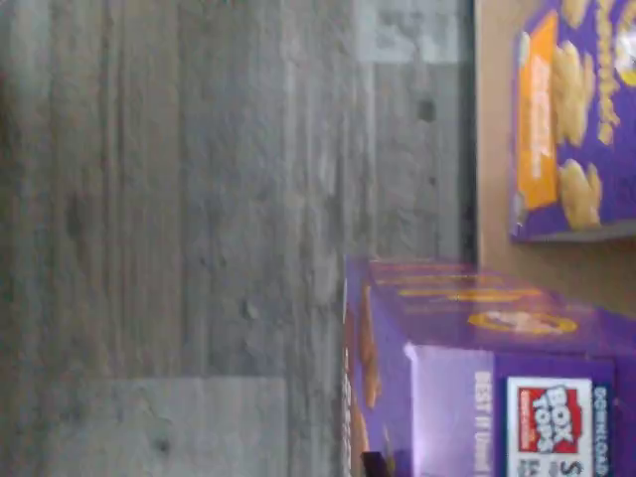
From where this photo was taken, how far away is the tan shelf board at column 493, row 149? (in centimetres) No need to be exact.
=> 41 centimetres
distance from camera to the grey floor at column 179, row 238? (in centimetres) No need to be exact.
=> 48 centimetres
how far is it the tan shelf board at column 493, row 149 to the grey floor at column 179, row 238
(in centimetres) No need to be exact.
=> 25 centimetres
